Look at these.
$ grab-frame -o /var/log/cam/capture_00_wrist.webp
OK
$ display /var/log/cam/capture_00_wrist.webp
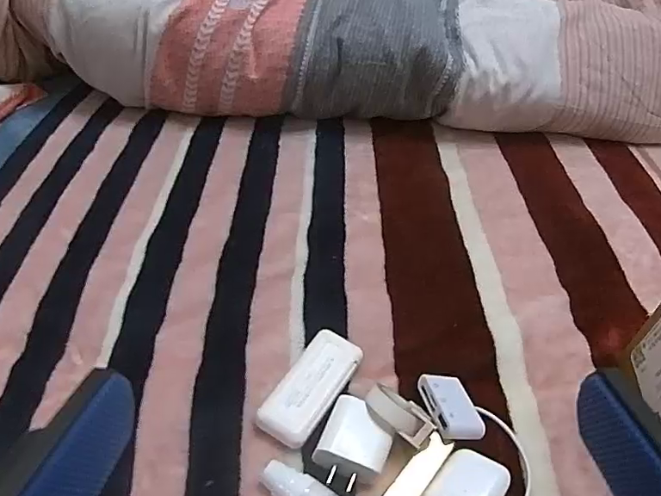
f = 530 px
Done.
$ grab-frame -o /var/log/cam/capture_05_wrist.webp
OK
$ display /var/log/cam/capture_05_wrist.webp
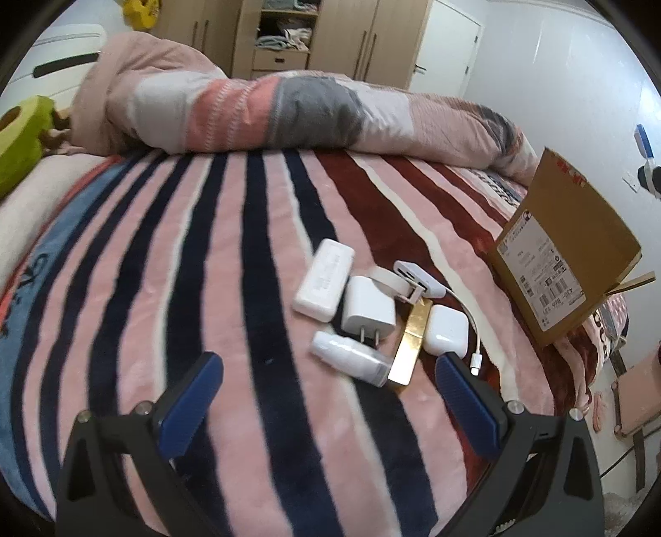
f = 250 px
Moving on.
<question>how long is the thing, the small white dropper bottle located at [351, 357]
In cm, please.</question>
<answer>6.1</answer>
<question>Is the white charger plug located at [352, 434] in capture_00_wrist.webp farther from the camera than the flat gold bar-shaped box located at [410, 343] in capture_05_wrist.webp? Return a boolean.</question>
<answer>True</answer>
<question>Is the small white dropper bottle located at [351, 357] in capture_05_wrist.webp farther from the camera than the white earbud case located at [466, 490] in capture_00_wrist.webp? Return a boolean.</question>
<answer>False</answer>
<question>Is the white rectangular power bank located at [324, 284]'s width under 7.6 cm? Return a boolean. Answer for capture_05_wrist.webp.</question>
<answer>True</answer>
